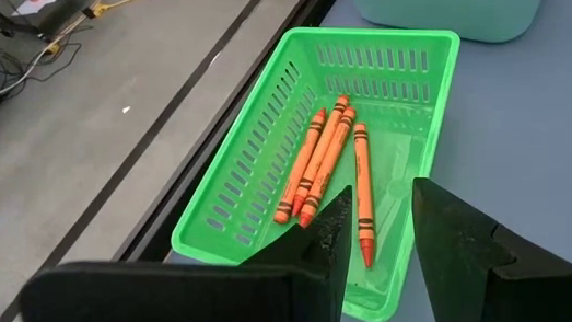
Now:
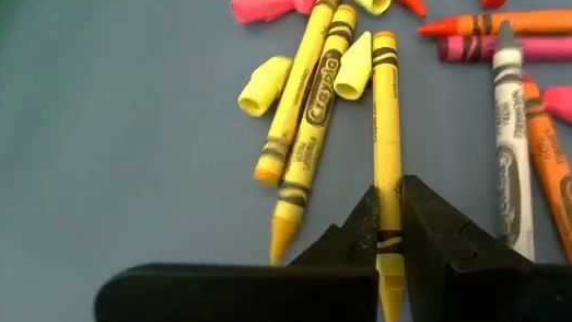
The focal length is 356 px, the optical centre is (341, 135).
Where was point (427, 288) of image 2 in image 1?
on the gripper
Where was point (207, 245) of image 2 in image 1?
out of view
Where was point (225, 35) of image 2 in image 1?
out of view
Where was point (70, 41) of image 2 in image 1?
[506, 224]
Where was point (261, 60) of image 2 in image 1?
out of view
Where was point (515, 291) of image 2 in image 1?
on the gripper
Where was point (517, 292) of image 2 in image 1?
on the gripper
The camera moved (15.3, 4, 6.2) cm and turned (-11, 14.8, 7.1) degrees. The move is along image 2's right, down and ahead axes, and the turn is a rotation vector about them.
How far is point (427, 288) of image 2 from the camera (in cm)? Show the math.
Same point in image 1: it moves with the camera, so can't triangulate
Estimated depth ≈ 6.4 cm
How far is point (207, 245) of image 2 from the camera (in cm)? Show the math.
Same point in image 1: out of view, so can't triangulate
Estimated depth ≈ 11.2 cm
